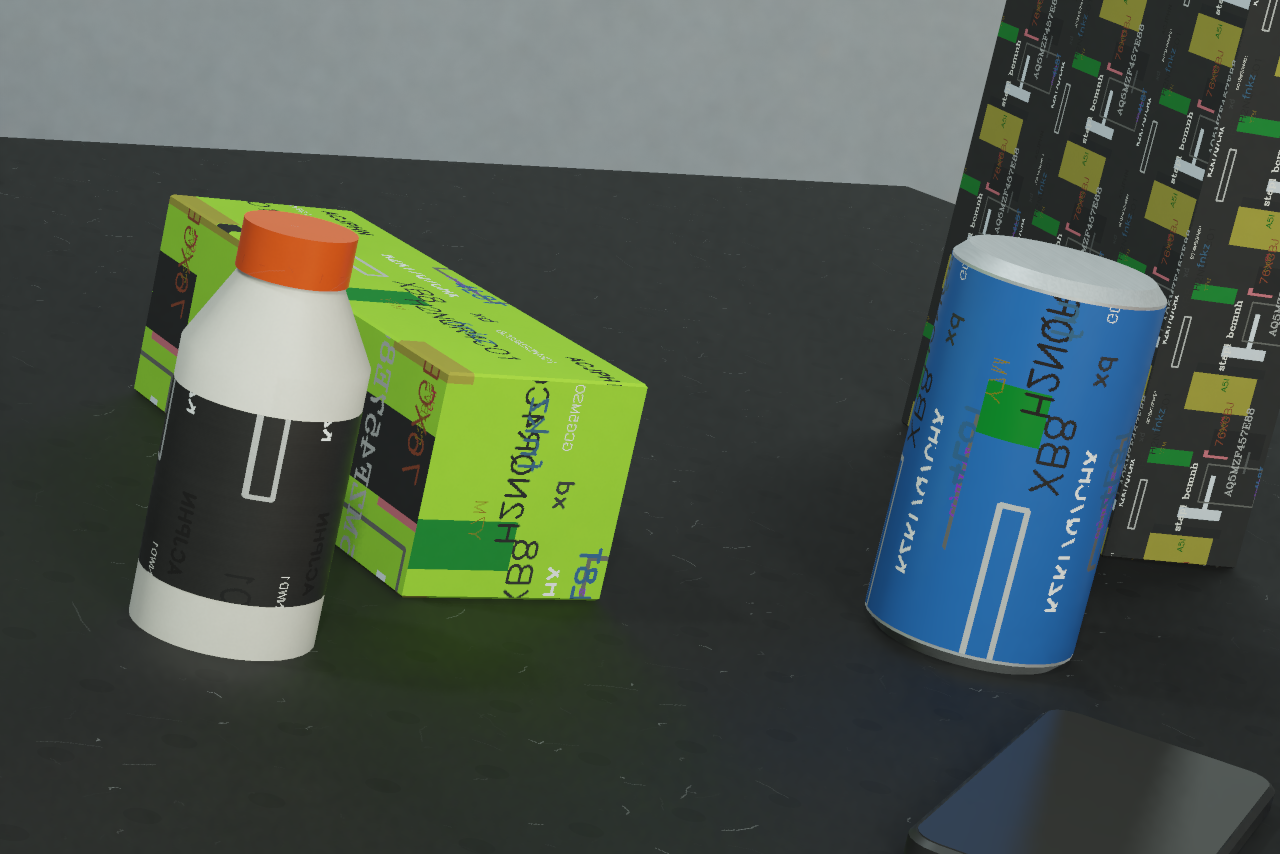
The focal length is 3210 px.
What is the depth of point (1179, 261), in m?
1.104
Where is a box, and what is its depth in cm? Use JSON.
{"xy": [445, 417], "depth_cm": 89.9}
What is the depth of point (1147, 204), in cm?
112.4
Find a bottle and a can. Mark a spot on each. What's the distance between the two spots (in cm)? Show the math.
Bottle: at (256, 449), depth ≈ 81.7 cm
Can: at (1014, 453), depth ≈ 94.7 cm
Difference across the image ≈ 20.8 cm
Depth difference = 94.7 - 81.7 = 13.0 cm
Straight-line distance = √(difference across the image² + depth difference²) = √(20.8² + 13.0²) = 24.5 cm
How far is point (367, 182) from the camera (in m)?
1.496
